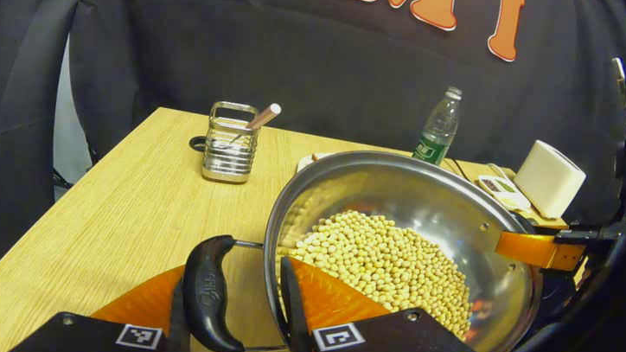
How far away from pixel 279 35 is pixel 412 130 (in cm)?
47.2

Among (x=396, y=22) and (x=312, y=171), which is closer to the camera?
(x=312, y=171)

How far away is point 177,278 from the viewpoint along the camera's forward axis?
11.4cm

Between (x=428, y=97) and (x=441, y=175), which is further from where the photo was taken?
(x=428, y=97)

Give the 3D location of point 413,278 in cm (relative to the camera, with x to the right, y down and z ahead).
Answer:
(10.5, 11.7, 24.5)

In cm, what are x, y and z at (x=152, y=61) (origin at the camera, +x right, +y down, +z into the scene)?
(-41.1, -33.4, 57.2)

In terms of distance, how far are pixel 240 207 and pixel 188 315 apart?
26.9 cm

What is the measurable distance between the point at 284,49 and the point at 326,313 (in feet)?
2.101

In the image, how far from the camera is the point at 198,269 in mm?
112

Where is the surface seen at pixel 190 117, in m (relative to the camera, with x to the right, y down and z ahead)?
(-0.250, -0.135, 0.515)

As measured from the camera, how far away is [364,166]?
0.916ft

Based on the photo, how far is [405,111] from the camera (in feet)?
2.380

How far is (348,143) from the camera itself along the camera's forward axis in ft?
2.166

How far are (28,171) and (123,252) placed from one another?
48.4 centimetres

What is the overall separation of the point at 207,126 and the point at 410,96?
53.4 centimetres

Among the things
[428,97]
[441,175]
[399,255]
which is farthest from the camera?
[428,97]

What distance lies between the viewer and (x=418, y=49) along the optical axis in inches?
24.34

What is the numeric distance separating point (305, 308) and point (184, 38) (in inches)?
27.32

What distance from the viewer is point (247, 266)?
0.898 ft

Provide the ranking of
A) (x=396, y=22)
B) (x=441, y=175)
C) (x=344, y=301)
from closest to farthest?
(x=344, y=301) < (x=441, y=175) < (x=396, y=22)

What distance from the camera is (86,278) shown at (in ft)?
0.577

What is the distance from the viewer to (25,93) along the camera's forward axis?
31.1 cm

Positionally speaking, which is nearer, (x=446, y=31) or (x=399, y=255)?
(x=399, y=255)
